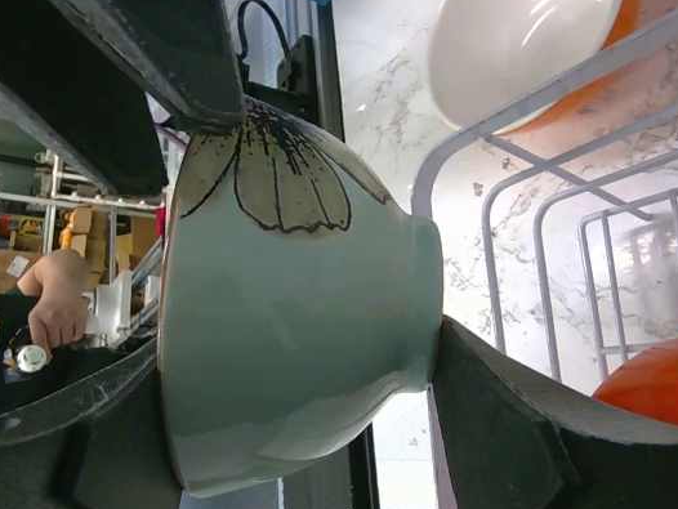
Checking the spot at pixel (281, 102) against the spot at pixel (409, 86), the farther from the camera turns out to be the spot at pixel (281, 102).
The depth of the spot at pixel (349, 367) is 11.4 centimeters.
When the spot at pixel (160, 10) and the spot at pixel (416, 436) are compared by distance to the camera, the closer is the spot at pixel (160, 10).
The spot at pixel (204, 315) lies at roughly 9.9 centimeters from the camera.
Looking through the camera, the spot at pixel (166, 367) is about 9.8 centimeters away.
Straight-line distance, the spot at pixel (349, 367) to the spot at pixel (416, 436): 26.6 centimeters.
